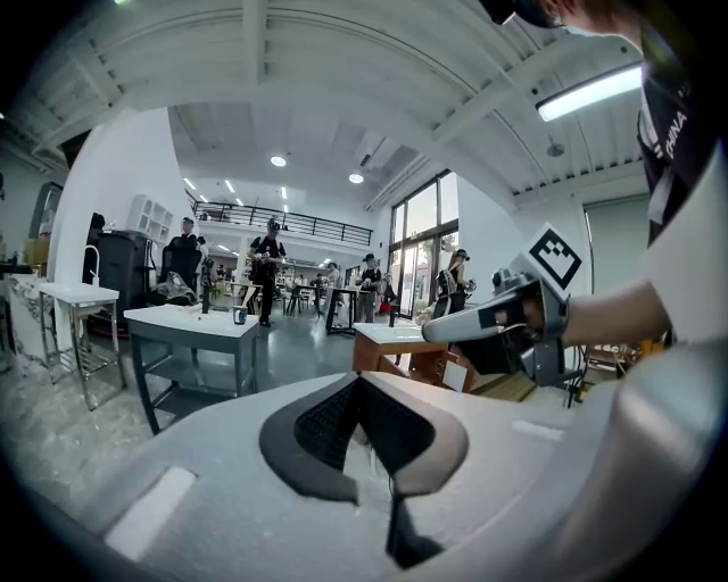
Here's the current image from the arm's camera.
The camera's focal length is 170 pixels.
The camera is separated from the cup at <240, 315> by 76.0 centimeters.
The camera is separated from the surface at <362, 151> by 467.1 centimeters.
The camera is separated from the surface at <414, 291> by 509.5 centimeters.
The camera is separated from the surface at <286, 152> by 497.2 centimeters.
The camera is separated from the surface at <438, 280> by 248.7 centimeters.
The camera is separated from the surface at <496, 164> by 172.7 centimeters.
